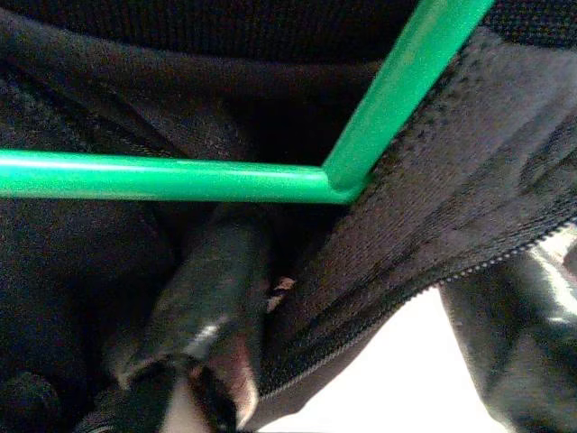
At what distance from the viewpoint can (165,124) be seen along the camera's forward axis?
8.3 cm

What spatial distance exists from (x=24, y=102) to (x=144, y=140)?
2.4cm

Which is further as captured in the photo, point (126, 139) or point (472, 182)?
point (126, 139)

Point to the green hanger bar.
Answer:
(181, 176)

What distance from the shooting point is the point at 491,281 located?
0.06 metres

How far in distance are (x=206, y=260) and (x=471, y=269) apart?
0.143 feet

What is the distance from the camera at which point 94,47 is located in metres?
0.07

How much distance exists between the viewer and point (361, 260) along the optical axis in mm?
64

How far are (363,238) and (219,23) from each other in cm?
4.6

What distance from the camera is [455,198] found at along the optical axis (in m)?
0.06

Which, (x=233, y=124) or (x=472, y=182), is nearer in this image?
(x=472, y=182)

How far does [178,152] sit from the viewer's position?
0.09 m

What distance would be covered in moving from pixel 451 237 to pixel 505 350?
22mm

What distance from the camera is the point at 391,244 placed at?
63 millimetres

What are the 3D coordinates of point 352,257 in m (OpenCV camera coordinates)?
(0.011, 0.008, 0.064)

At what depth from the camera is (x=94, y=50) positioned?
0.07 meters

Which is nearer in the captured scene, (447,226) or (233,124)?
(447,226)

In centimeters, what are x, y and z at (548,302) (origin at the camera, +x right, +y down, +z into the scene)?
(3.8, 1.3, 5.3)
